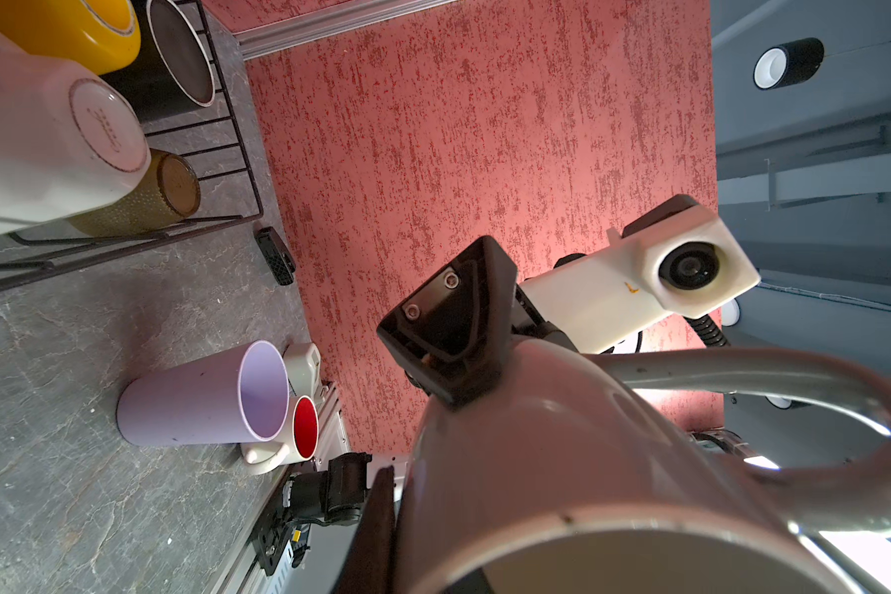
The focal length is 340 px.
the on-screen vertical direction for getting the white mug at x=291, y=447 to the yellow mug at x=86, y=30 is up
best vertical move in the frame to get closer to the black mug at x=166, y=84: up
In this picture, the yellow mug at x=86, y=30 is positioned, with respect to the white mug at x=291, y=447, to the left.
versus the yellow mug at x=86, y=30, the white mug at x=291, y=447 in camera depth: farther
the white mug at x=291, y=447 is the destination; in depth from the camera, the black mug at x=166, y=84 goes farther
